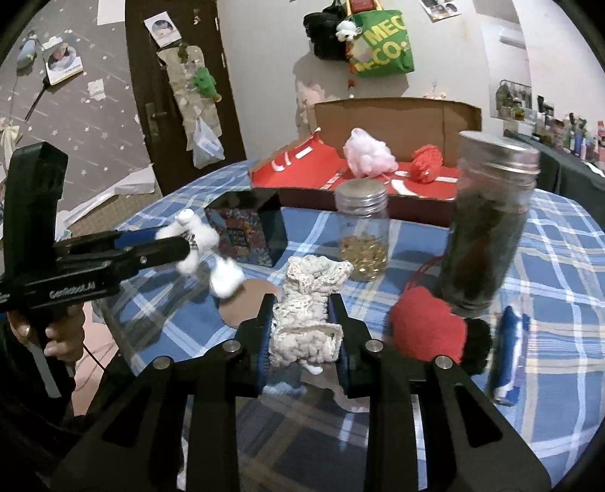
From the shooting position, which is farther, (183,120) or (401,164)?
(183,120)

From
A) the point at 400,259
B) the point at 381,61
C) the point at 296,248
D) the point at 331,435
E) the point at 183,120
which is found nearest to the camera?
the point at 331,435

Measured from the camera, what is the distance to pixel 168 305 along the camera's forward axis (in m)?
0.20

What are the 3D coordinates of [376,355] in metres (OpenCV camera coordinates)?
(0.026, 0.039, 0.070)

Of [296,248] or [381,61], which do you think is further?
[381,61]

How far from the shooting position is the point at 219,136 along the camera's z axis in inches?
60.44

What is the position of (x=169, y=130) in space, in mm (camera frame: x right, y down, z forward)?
(-809, -687, 1167)

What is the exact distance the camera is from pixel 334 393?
4.63 inches

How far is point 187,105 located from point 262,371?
160.8cm

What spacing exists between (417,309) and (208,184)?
542 millimetres

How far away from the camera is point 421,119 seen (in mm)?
374

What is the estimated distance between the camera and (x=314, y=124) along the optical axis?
0.48m

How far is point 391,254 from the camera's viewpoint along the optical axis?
218 millimetres

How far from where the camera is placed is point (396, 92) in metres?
1.04

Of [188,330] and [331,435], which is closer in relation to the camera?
[331,435]

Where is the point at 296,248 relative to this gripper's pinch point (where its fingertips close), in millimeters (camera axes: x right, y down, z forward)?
(-6, -29, 126)

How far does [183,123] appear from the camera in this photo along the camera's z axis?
1.22 metres

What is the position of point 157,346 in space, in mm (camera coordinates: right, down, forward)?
(-125, 92, 162)

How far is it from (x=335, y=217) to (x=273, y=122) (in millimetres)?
1537

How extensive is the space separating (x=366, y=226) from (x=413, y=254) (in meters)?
0.08

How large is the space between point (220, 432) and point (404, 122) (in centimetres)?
51.3

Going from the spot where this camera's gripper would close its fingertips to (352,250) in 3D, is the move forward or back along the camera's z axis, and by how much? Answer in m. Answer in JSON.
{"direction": "forward", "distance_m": 0.056}

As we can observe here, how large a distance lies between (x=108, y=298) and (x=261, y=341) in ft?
0.91

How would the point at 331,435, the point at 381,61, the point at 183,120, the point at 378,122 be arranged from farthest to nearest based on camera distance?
the point at 183,120 → the point at 381,61 → the point at 378,122 → the point at 331,435

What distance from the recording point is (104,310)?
20.3cm

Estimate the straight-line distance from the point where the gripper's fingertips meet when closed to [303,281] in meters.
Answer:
0.02

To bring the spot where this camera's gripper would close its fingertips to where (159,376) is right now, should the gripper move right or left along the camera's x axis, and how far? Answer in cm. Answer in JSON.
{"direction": "left", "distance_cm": 4.5}
